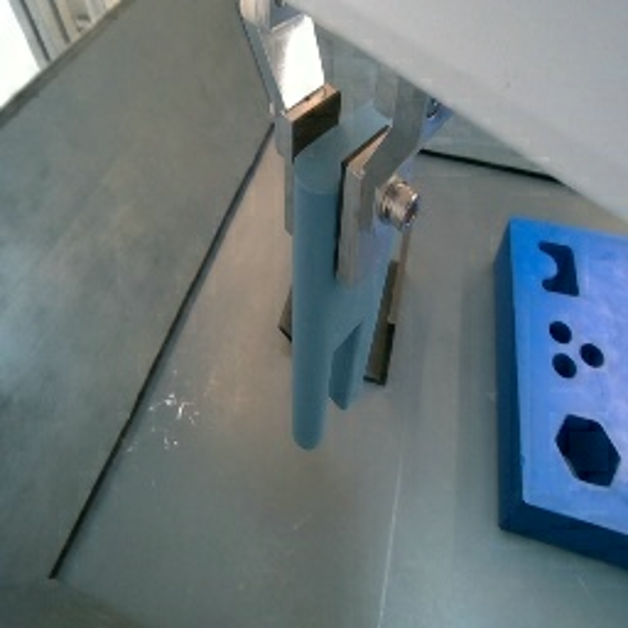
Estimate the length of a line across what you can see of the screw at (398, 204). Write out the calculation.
Real size: about 1.1 cm
Edges: (384, 194), (416, 216)
Size in the image = sqrt((416 - 384)^2 + (216 - 194)^2) = 39 px
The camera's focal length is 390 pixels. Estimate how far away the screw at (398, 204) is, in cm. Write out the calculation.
Depth = focal length * real size / size in the image = 390 * 1.1 / 39 = 11.0 cm
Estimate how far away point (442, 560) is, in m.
0.297
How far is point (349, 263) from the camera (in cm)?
13.0
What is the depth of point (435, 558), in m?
0.297
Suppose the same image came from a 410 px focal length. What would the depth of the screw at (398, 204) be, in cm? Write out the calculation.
Depth = focal length * real size / size in the image = 410 * 1.1 / 39 = 11.6 cm
